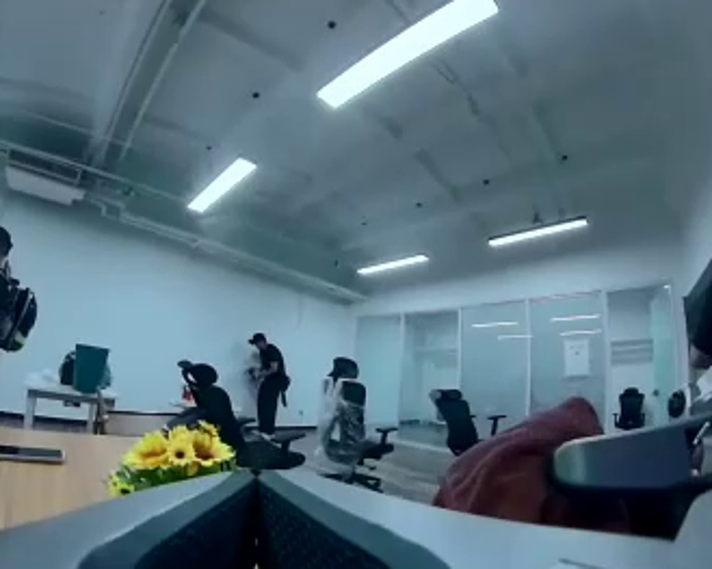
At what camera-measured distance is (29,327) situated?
1273mm

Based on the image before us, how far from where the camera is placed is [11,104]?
198.2 cm

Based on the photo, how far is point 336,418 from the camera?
2682 mm

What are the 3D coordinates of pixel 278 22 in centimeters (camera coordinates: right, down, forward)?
(-47.7, -211.2, 221.0)

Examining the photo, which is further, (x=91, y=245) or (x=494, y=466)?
(x=91, y=245)

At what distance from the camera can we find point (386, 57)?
1827 millimetres

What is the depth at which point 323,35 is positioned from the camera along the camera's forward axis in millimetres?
2396

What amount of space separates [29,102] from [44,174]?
0.83 meters

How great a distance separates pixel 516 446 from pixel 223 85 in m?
3.55

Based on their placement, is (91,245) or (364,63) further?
(91,245)

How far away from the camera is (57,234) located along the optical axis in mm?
2987

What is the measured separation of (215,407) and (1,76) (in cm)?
376.3

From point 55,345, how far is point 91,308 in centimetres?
67.6

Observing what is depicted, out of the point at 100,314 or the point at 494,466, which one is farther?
the point at 100,314

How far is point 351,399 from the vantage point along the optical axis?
268.8 centimetres

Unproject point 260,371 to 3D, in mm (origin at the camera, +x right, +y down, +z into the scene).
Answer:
(-1451, 1368, 4832)

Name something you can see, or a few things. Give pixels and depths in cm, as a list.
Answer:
- potted plant (174,451): 34.7 cm

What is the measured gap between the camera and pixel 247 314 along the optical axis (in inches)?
197.51
